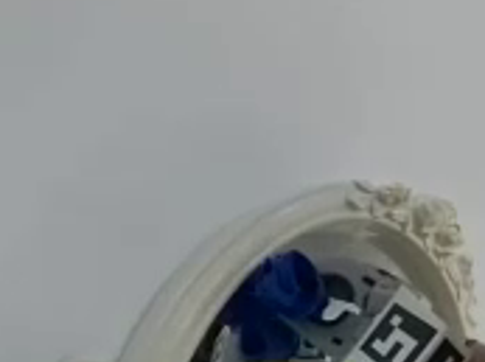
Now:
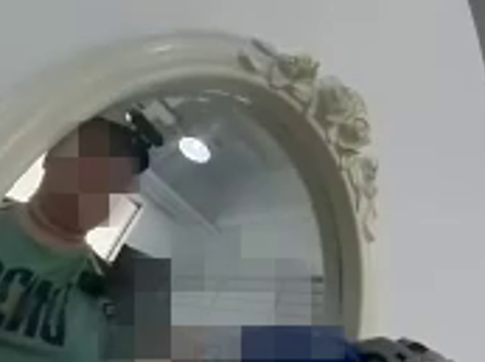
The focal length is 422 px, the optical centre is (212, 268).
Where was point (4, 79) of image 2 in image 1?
[180, 253]
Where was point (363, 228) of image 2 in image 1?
[465, 316]
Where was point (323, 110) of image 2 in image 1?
[419, 225]
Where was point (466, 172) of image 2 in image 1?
out of view
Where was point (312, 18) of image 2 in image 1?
[400, 136]
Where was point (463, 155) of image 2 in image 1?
out of view
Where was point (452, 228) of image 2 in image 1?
out of view
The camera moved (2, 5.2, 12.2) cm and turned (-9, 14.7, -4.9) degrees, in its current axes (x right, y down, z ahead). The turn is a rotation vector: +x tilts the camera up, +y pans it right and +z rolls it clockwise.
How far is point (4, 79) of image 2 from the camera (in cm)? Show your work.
Same point in image 1: (180, 253)
Lens distortion: too large to triangulate
Depth ≈ 28.7 cm
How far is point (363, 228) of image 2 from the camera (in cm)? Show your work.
Same point in image 1: (465, 316)
Lens distortion: too large to triangulate
Depth ≈ 53.7 cm
